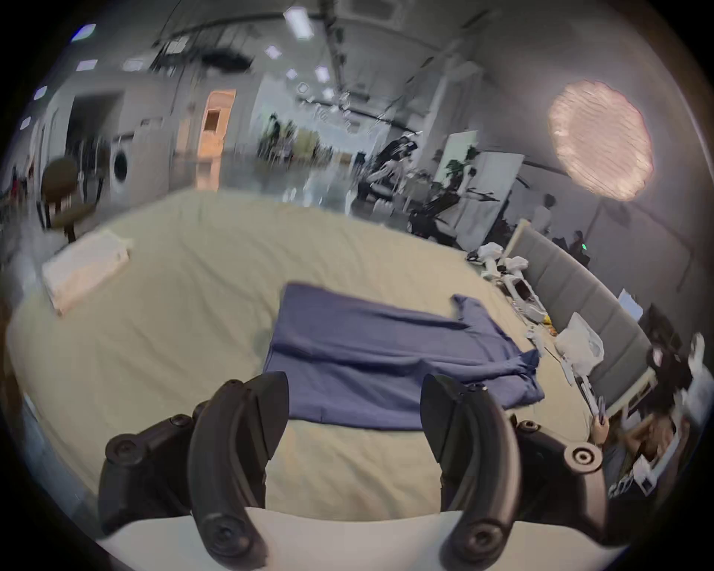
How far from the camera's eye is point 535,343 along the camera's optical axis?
560mm

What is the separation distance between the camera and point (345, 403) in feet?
0.84

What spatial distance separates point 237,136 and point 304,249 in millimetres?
7026

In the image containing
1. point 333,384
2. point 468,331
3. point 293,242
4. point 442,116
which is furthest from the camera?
point 442,116

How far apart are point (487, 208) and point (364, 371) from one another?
321.5 cm

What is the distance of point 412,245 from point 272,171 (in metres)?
4.47

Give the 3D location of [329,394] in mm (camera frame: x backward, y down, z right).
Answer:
(-261, 148, -39)

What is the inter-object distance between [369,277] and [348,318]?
7.28 inches

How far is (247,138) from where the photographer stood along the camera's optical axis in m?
4.78

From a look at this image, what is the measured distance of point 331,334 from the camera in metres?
0.35

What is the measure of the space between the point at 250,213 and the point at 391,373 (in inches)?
26.60

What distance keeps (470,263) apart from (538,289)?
439 mm

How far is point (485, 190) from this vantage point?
264.2cm

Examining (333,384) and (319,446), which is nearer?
(319,446)

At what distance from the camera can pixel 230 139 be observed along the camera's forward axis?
4679mm

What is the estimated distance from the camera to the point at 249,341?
0.28 metres

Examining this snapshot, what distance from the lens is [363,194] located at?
3755mm

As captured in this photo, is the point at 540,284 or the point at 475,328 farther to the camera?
the point at 540,284

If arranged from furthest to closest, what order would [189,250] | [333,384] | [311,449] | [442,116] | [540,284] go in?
[442,116] > [540,284] > [189,250] > [333,384] > [311,449]

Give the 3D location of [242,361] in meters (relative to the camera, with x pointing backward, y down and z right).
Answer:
(-0.253, 0.105, -0.160)

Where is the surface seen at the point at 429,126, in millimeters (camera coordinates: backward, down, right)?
(-4533, -4414, 1984)

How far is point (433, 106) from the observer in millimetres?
4254

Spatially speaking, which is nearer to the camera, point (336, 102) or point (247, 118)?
point (247, 118)
